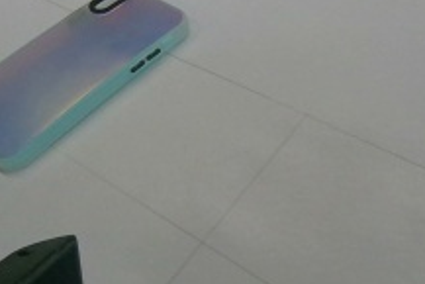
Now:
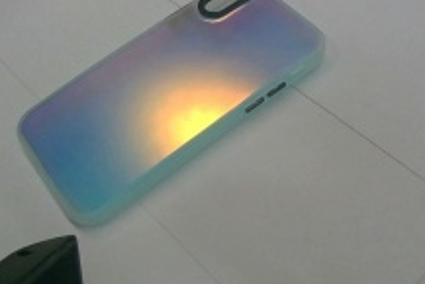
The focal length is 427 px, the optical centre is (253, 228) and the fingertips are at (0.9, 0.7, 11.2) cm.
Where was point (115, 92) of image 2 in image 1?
[26, 71]
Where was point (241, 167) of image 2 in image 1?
[132, 111]
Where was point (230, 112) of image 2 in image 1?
[117, 72]
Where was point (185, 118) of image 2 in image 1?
[82, 82]
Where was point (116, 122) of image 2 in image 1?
[28, 92]
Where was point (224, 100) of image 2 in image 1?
[112, 67]
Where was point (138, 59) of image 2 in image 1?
[43, 48]
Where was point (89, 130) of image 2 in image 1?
[6, 100]
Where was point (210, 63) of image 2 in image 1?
[100, 43]
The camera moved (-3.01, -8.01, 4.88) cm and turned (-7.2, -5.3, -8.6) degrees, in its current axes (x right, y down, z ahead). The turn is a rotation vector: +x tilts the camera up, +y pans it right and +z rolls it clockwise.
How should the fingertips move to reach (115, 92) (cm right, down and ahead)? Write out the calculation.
In image 1: (26, 71)
Lens distortion: small
Without the rotation = (26, 71) rotated by (7.2, 5.3, 8.6) degrees = (93, -15)
Parallax in y = -15 − 92 = -107 px
Pixels from centre = -15 − 228 = -243 px
Depth = (focal length × move down − pixels from centre × move ahead) ÷ parallax = (427 × (-8.01) − (-243) × 4.88) ÷ (-107) = (-3420.27 − (-1185.84)) ÷ (-107) = -2234.43 ÷ (-107) = 20.9 cm
Right of the camera = (x − centre x) × depth ÷ focal length = (115 − 253) × 20.9 ÷ 427 = -6.8 cm
Down from the camera = (y − centre y) × depth ÷ focal length = (92 − 228) × 20.9 ÷ 427 = -6.7 cm
Offset = (right, down, depth) − fingertips = (-6.8, -6.7, 20.9) − (0.9, 0.7, 11.2) = (-7.7, -7.4, 9.7) cm
Is that point where the fingertips would close? no
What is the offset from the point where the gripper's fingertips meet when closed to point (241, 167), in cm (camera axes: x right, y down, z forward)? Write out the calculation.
In image 1: (132, 111)
Lens distortion: small
Without the rotation = (132, 111) rotated by (7.2, 5.3, 8.6) degrees = (192, 40)
Parallax in y = 40 − 167 = -127 px
Pixels from centre = 40 − 228 = -188 px
Depth = (focal length × move down − pixels from centre × move ahead) ÷ parallax = (427 × (-8.01) − (-188) × 4.88) ÷ (-127) = (-3420.27 − (-917.44)) ÷ (-127) = -2502.83 ÷ (-127) = 19.7 cm
Right of the camera = (x − centre x) × depth ÷ focal length = (241 − 253) × 19.7 ÷ 427 = -0.6 cm
Down from the camera = (y − centre y) × depth ÷ focal length = (167 − 228) × 19.7 ÷ 427 = -2.8 cm
Offset = (right, down, depth) − fingertips = (-0.6, -2.8, 19.7) − (0.9, 0.7, 11.2) = (-1.5, -3.5, 8.5) cm
Is that point where the fingertips would close? no
